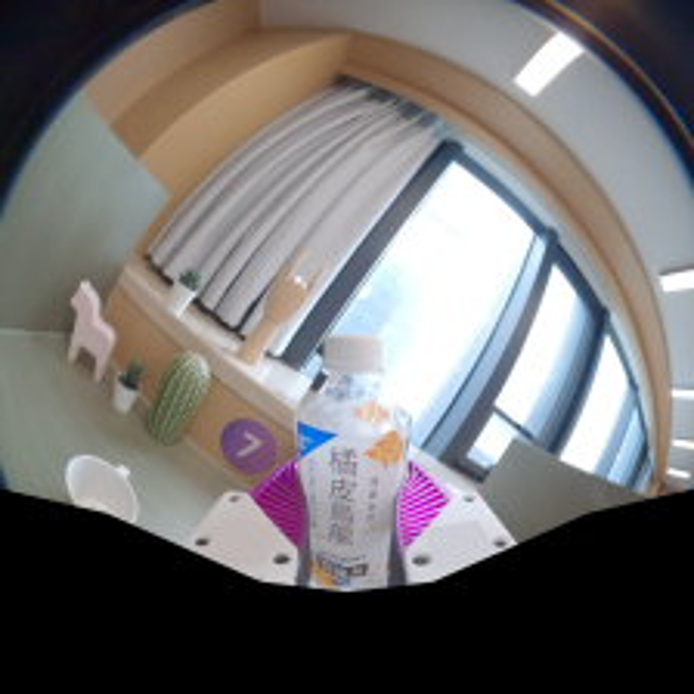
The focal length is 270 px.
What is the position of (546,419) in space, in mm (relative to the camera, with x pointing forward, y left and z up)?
(1272, -1215, -451)

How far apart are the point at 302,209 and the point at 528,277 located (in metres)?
1.17

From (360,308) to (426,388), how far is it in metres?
0.48

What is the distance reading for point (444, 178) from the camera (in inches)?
46.83

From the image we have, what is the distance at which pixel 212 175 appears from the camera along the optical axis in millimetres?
772

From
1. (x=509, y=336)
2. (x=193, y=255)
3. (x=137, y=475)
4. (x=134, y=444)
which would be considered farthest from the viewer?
(x=509, y=336)

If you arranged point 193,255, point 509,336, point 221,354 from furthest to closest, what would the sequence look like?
point 509,336, point 193,255, point 221,354

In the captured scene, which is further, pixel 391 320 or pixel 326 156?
pixel 391 320

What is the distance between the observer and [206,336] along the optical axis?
0.52 metres

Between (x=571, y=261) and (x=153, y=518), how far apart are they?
209.0 centimetres

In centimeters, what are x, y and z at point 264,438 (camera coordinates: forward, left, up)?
(47.9, 15.8, -17.5)

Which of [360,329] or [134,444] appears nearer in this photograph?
[134,444]

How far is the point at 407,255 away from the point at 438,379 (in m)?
0.59

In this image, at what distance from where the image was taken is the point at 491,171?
1129 mm

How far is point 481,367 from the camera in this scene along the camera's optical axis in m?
1.18

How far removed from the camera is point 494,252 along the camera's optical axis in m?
1.24

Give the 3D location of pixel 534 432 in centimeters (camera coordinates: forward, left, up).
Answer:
(126.1, -110.6, -51.1)

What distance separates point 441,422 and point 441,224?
3.181 ft

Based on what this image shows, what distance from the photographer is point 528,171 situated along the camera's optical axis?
81.1cm

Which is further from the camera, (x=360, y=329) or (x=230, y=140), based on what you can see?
(x=360, y=329)

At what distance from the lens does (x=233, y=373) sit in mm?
472

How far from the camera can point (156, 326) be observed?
0.46 m

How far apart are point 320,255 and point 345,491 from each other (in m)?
0.82
